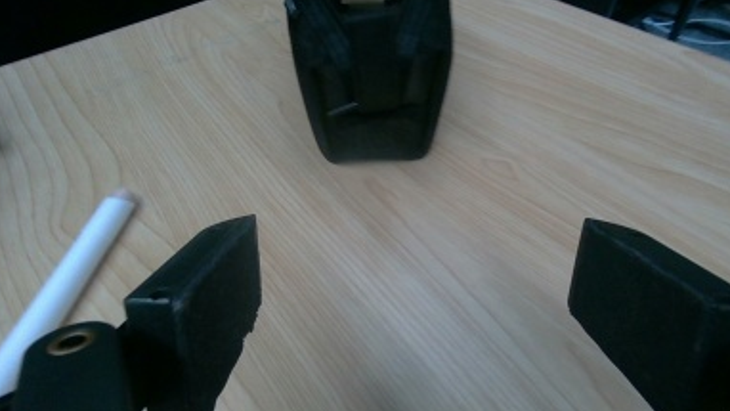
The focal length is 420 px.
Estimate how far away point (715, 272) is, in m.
0.172
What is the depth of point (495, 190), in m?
0.206
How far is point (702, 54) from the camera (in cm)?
27.9
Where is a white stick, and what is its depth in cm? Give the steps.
Pixel: (41, 320)
Endpoints: (38, 292), (67, 313)
Apparent size = √((67 − 38)² + (313 − 292)²) = 36 px
True size ≈ 1.4 cm
Depth = focal length × true size / apparent size = 420 × 1.4 / 36 = 16.3 cm
